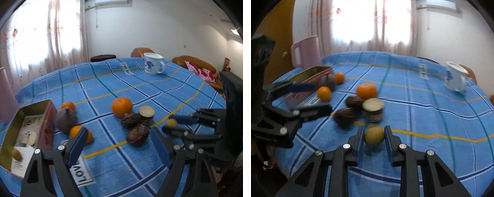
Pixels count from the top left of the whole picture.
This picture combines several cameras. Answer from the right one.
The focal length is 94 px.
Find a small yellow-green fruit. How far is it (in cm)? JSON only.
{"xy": [374, 136], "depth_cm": 10.5}
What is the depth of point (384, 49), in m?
1.437
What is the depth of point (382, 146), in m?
0.123
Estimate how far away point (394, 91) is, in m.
0.236
